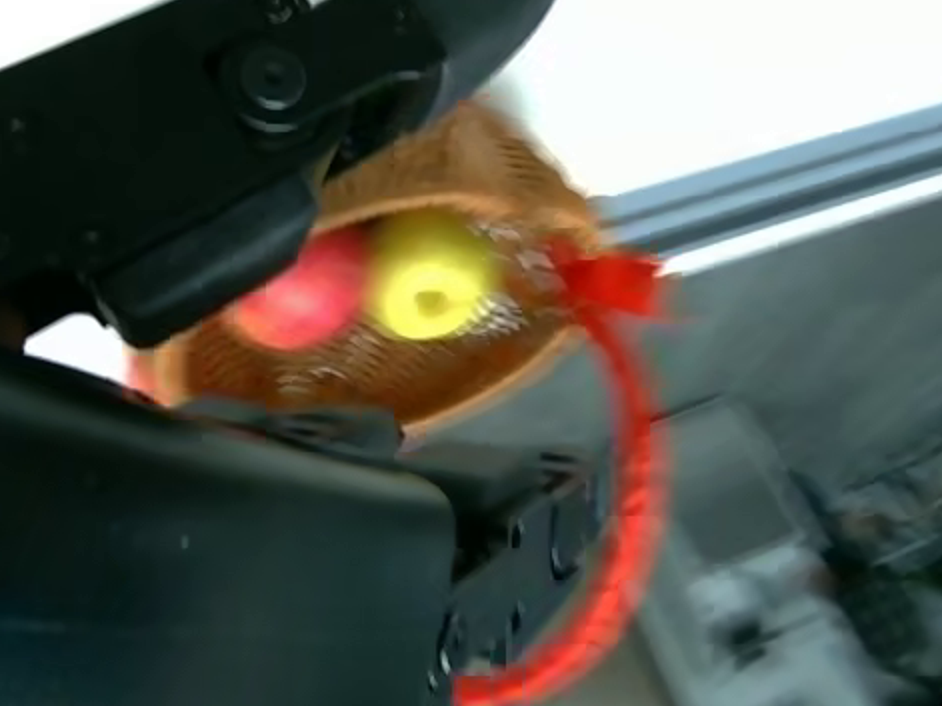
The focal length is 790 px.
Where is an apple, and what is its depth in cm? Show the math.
Pixel: (297, 293)
Edges: (257, 343), (367, 253)
Size in the image = sqrt((367 - 257)**2 + (343 - 253)**2) = 142 px
Physical size ~ 6.3 cm
Depth = focal length * physical size / size in the image = 790 * 6.3 / 142 = 35.0 cm
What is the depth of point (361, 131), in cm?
9.3
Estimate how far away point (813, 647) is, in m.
2.410
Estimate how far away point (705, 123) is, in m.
0.424
